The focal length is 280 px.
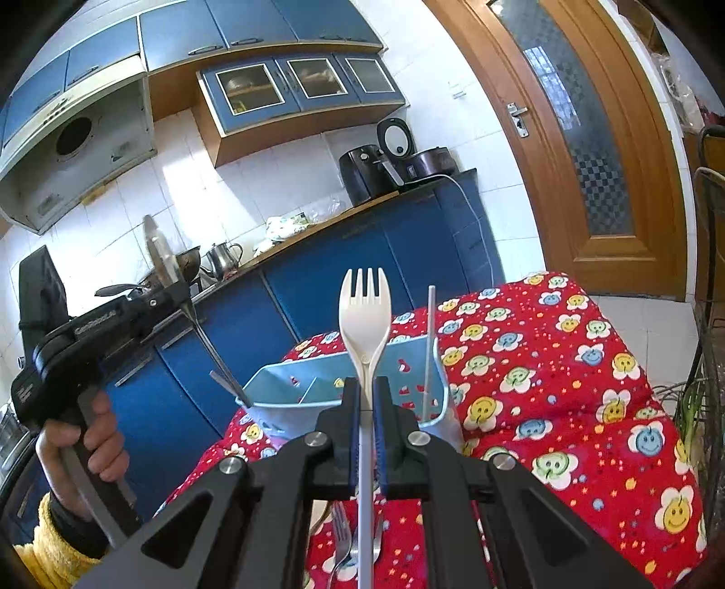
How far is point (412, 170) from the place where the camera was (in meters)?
1.309

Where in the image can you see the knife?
[159, 254]

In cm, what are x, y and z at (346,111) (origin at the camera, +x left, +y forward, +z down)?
(8.4, 113.7, -103.4)

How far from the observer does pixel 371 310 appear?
13.9cm

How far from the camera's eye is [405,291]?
1.080m

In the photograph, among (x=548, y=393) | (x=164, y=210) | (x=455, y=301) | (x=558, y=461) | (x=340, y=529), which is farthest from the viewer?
(x=164, y=210)

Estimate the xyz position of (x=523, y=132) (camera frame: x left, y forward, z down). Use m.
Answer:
(-0.752, 0.938, -0.860)

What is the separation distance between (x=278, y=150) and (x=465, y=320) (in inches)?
52.23

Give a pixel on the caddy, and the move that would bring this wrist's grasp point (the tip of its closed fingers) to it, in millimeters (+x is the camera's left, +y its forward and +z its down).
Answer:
(290, 385), offset (79, 157, 40)

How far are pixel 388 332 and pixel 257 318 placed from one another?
708 millimetres

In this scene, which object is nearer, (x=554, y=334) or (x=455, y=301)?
(x=554, y=334)

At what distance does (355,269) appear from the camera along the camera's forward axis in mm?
937

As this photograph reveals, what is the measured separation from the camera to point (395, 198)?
39.94 inches

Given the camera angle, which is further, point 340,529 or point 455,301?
point 455,301

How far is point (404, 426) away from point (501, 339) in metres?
0.285

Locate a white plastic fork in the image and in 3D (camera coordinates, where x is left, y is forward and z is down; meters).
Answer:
(365, 313), at (-0.001, 0.139, -0.001)

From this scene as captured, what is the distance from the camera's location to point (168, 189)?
945 millimetres

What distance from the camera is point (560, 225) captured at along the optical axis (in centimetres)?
106.9

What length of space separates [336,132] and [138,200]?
3.746 ft

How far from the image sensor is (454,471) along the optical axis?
0.061 m

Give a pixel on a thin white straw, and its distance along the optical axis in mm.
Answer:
(428,345), 204 mm

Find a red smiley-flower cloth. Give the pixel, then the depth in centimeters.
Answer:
(566, 408), 19.4 centimeters
